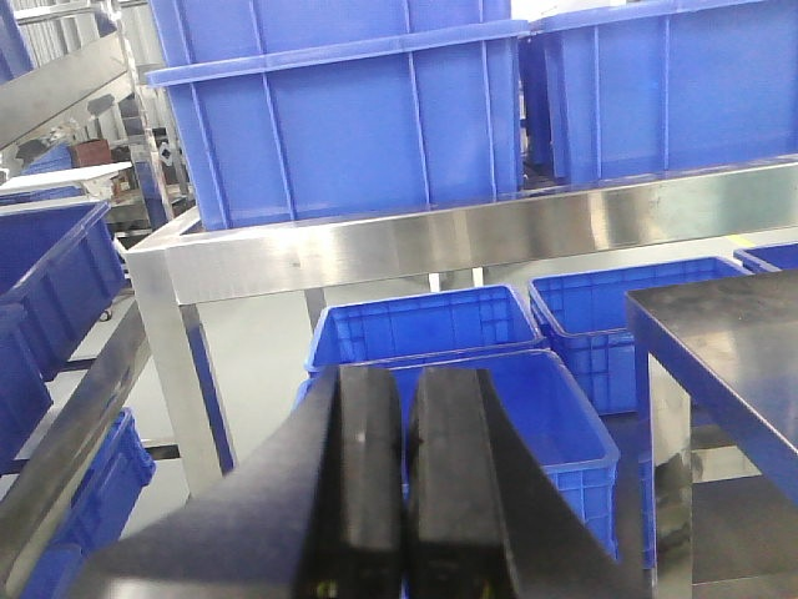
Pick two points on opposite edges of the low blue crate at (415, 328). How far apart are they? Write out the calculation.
True span: about 44.8 cm
Endpoints: (312, 342), (530, 314)
Span in the image = sqrt((530 - 312)^2 + (342 - 314)^2) = 220 px
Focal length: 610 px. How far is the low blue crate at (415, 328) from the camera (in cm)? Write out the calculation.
Depth = focal length * true span / span in the image = 610 * 44.8 / 220 = 124.2 cm
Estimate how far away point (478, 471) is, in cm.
8.4
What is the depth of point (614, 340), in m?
1.055
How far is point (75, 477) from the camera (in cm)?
83.6
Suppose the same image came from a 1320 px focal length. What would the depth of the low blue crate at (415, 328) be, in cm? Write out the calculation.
Depth = focal length * true span / span in the image = 1320 * 44.8 / 220 = 268.8 cm
